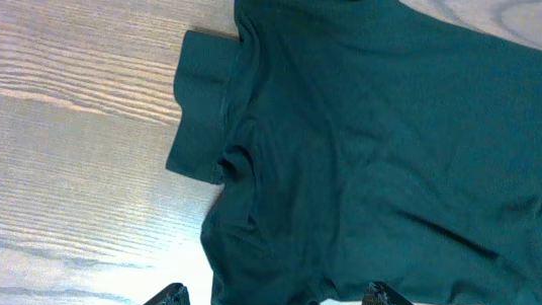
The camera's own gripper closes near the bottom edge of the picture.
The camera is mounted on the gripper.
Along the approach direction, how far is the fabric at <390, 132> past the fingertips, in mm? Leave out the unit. 373
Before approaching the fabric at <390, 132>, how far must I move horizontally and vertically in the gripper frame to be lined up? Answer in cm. 15.9 right, then 6.7 down
